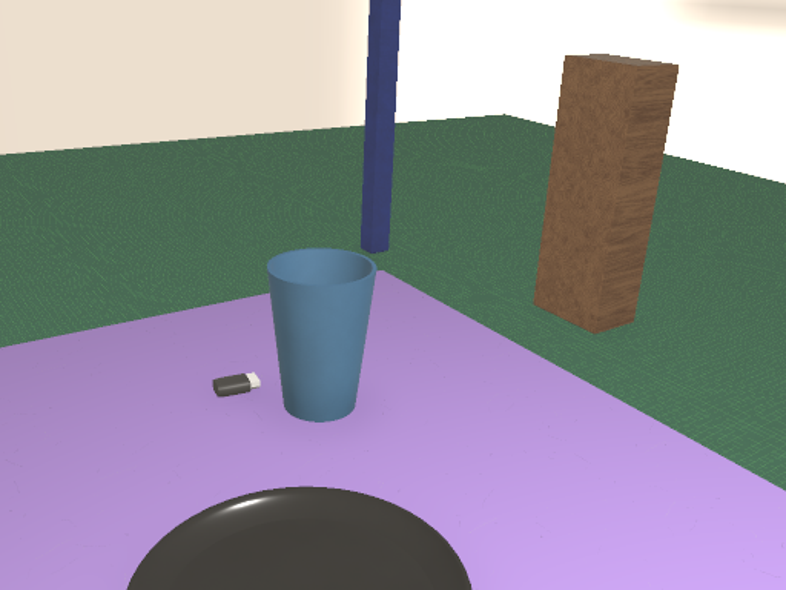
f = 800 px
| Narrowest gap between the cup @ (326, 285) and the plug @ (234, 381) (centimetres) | 2.2 |
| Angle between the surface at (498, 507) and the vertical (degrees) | 90 |
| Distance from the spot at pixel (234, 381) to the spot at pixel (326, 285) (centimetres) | 13.3 |
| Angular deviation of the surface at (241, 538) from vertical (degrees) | 89 |
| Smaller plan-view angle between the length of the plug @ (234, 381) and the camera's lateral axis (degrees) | 27 |
